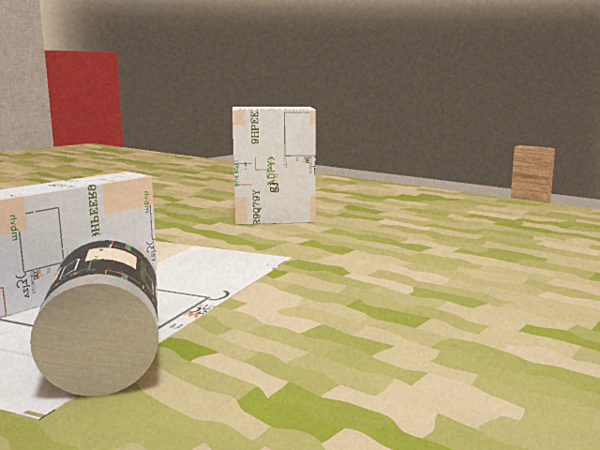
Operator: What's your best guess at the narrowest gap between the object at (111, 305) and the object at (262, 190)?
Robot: 23.3 cm
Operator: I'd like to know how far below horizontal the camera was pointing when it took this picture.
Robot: 14 deg
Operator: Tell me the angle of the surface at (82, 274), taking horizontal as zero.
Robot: 11 deg
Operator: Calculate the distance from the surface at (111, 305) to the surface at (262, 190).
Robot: 37.2 cm
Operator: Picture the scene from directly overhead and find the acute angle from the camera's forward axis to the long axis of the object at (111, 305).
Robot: 13 deg
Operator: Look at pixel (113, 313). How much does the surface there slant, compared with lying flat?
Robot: 90 deg
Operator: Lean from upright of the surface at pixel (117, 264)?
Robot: 69 deg
